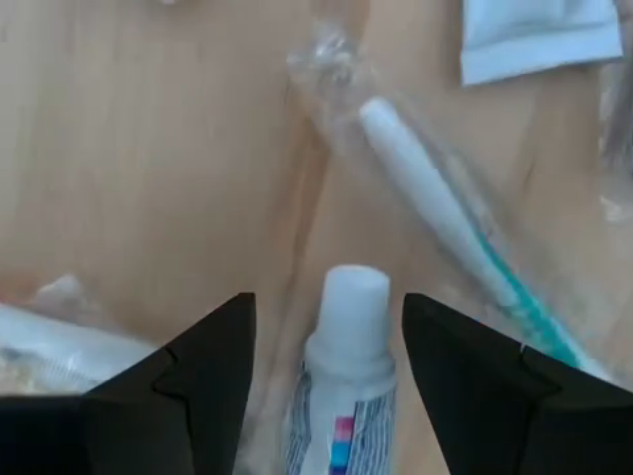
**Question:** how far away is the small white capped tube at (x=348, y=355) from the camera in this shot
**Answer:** 10.4 cm.

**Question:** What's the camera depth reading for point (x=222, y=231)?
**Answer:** 10.9 cm.

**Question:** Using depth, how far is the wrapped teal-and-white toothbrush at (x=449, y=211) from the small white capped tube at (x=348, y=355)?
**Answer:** 4.2 cm.

